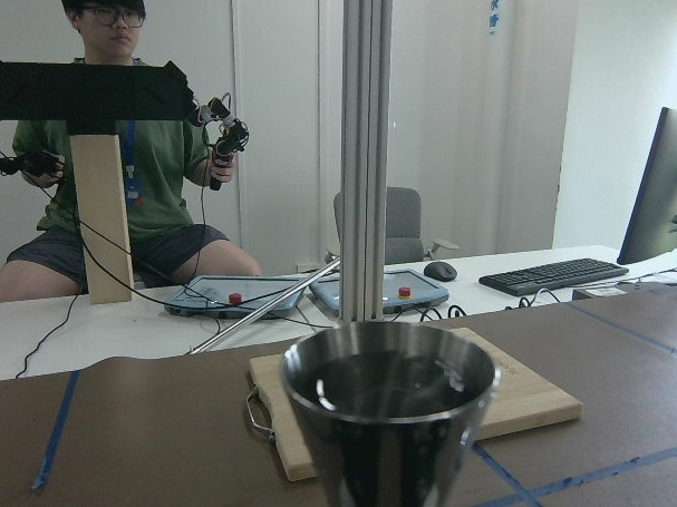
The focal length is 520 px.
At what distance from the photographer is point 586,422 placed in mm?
557

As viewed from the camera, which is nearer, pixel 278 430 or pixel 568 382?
pixel 278 430

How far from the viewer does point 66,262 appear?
1435mm

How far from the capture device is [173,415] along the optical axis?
22.71 inches

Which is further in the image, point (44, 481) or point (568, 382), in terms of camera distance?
point (568, 382)

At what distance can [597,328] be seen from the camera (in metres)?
0.819

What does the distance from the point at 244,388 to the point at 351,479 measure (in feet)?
1.504

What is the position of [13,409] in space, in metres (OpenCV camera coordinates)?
(-0.369, 0.178, 0.589)

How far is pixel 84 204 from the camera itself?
3.933ft

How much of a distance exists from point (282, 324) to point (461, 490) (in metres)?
0.688

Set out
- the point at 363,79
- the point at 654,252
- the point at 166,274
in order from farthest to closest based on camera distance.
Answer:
the point at 166,274, the point at 654,252, the point at 363,79

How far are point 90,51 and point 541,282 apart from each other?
4.573 feet

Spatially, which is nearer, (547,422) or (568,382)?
(547,422)

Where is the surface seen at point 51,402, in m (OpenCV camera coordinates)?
(-0.334, 0.174, 0.605)

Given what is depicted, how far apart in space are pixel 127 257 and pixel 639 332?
1088mm

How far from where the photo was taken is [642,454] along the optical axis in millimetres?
501

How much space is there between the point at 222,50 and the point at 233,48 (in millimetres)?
54

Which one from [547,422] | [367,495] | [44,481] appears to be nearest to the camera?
[367,495]

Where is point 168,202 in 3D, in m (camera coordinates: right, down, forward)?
(-0.527, -0.159, 1.622)

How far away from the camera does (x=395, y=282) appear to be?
4.306ft

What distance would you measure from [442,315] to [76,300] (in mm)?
883

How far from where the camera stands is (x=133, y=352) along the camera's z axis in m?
0.982

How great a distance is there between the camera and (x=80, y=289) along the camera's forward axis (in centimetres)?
142.9
